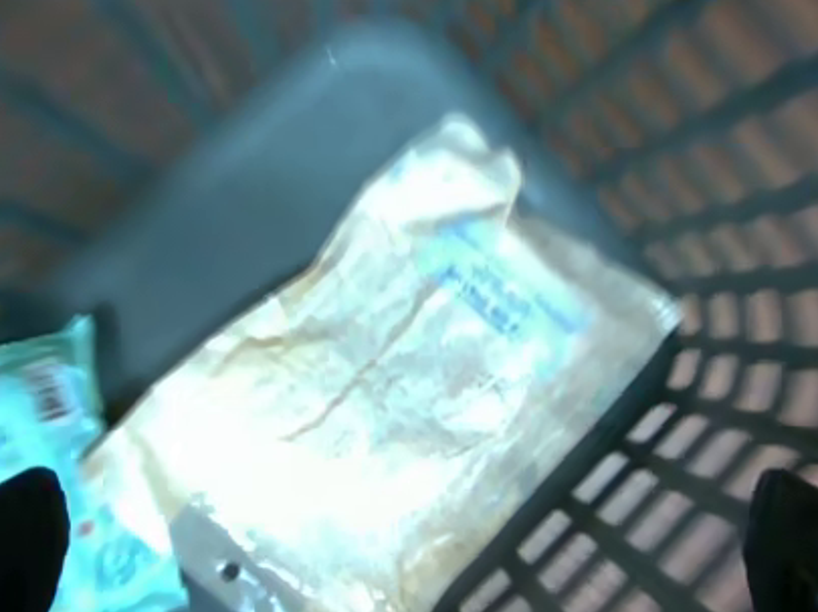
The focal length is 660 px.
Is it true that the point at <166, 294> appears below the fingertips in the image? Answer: No
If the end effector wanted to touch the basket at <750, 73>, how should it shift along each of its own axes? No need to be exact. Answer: Right: 10 cm, then up: 4 cm, then forward: 12 cm
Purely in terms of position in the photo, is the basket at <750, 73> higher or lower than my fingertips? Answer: Higher
